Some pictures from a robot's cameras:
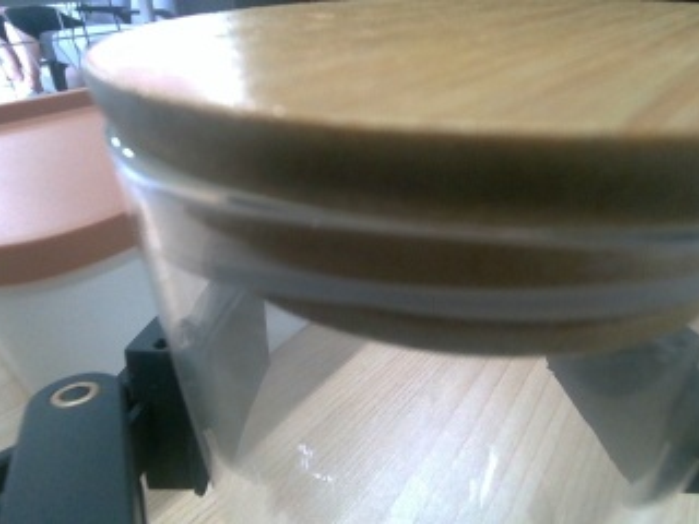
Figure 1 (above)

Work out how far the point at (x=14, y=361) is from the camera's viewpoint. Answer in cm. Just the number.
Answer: 16.5
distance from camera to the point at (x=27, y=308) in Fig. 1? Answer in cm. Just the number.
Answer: 14.5
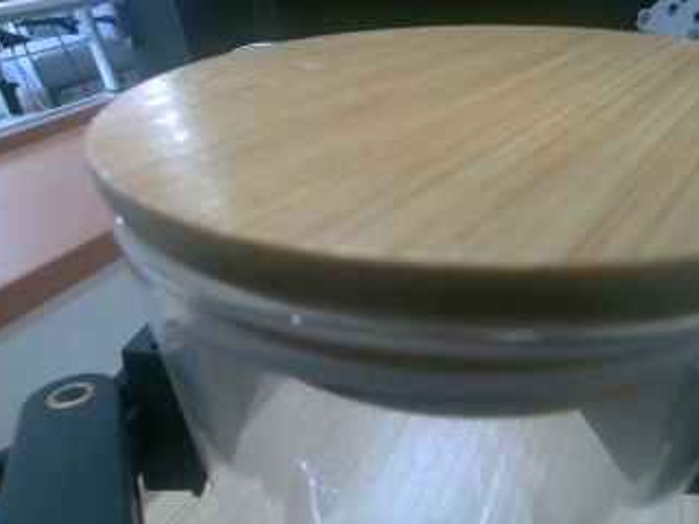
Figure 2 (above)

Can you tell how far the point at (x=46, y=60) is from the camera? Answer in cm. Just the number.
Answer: 229.6
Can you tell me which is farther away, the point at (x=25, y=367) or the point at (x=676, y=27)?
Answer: point at (x=676, y=27)
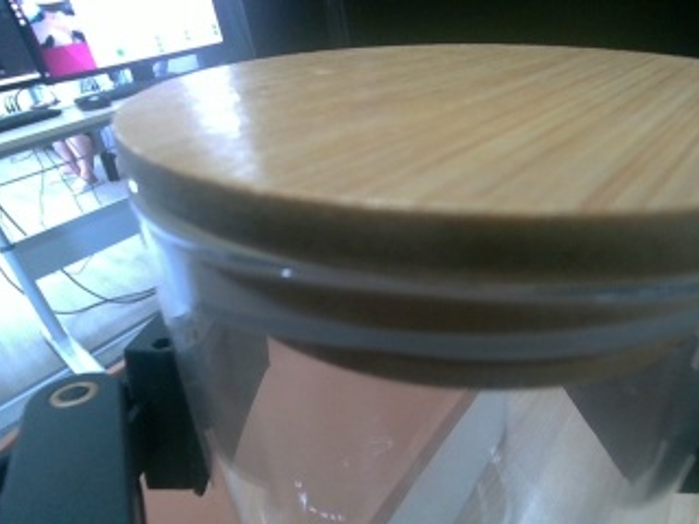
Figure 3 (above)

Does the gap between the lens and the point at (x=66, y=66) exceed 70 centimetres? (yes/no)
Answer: Yes
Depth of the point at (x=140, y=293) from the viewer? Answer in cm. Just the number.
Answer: 197.1
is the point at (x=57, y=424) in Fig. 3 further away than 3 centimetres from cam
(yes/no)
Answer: Yes
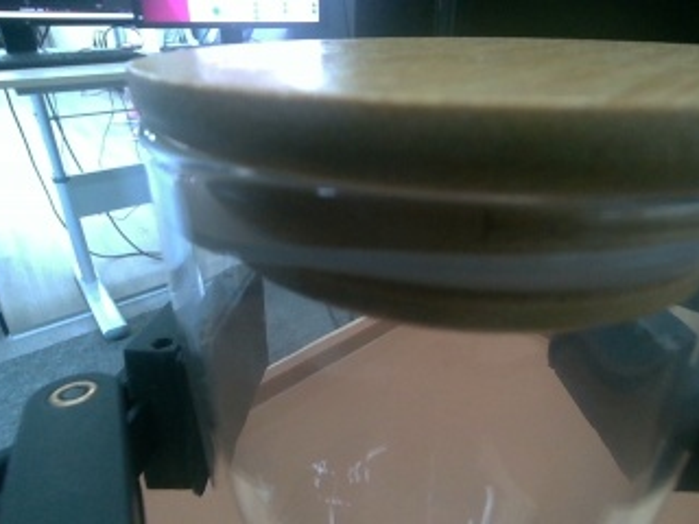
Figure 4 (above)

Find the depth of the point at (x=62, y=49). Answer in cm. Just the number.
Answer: 144.4
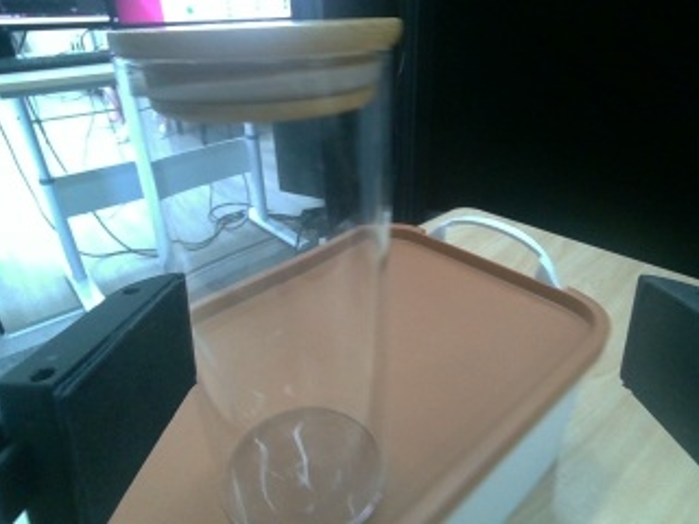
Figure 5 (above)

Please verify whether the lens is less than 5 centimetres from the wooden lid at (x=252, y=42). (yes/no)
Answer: No
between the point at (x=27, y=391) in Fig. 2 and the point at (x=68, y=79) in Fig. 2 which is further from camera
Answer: point at (x=68, y=79) in Fig. 2
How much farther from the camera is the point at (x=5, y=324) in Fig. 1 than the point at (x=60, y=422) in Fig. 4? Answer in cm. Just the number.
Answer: 8.6
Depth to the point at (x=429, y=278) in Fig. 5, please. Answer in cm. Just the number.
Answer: 30.1
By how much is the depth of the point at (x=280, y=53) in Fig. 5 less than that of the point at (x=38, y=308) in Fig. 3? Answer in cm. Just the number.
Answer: 154.1
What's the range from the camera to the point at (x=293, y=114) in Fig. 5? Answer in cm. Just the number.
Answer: 10.0
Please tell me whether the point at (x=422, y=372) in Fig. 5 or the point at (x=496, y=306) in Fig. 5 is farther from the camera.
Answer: point at (x=496, y=306) in Fig. 5
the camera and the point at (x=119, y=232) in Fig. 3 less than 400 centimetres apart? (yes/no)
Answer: Yes
